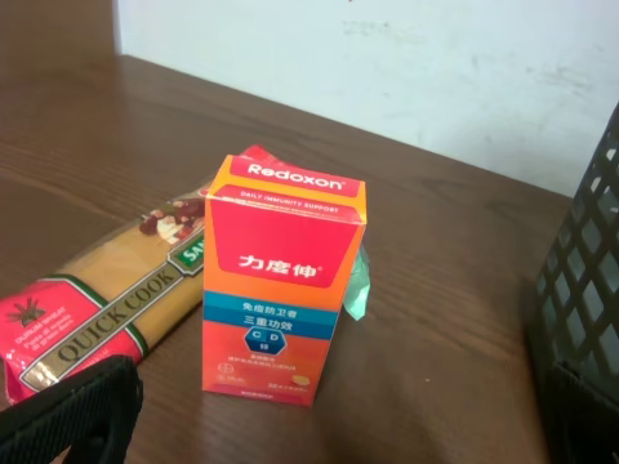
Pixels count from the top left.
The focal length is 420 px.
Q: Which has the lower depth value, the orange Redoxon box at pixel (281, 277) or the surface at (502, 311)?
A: the orange Redoxon box at pixel (281, 277)
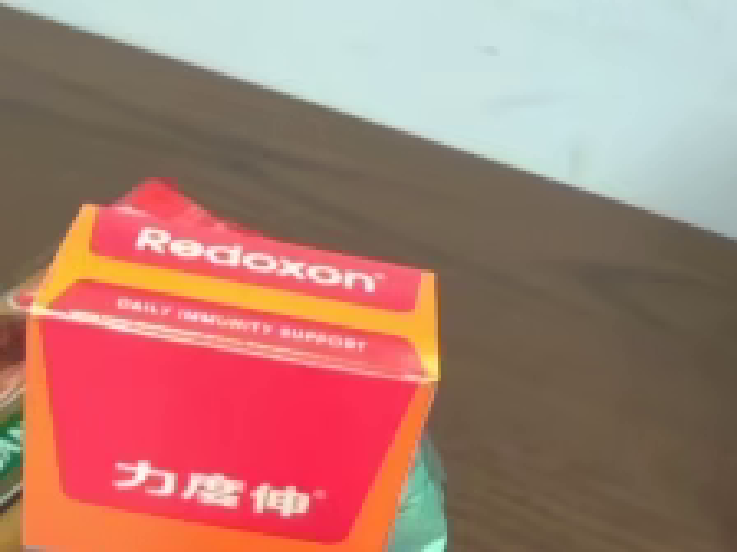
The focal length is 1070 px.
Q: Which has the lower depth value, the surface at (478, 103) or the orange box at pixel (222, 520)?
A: the orange box at pixel (222, 520)
